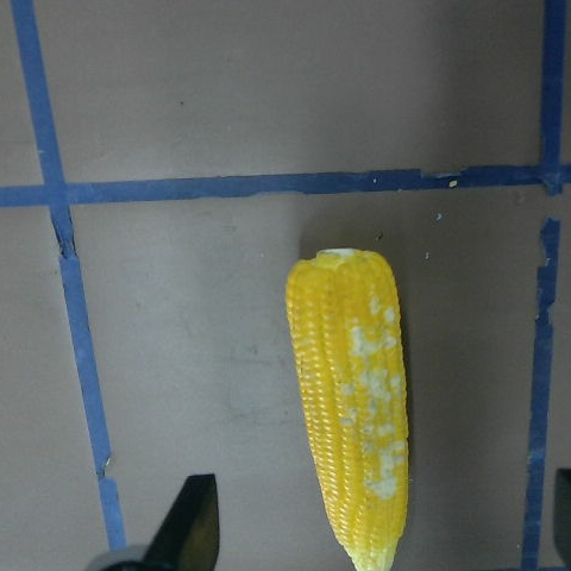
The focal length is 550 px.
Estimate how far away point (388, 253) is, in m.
0.277
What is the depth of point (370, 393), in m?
0.246
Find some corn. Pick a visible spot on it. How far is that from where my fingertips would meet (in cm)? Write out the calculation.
Where the fingertips would meet: at (381, 485), depth ≈ 16.0 cm
Corn: at (342, 300), depth ≈ 23.7 cm
Forward = object depth − fingertip depth = 23.7 − 16.0 = 7.7 cm
Right of the fingertips ≈ -1.1 cm
Down from the fingertips ≈ -5.2 cm
Straight-line distance = √(forward² + right² + down²) = √(7.7² + (-1.1)² + (-5.2)²) = 9.4 cm
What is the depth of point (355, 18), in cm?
24.7
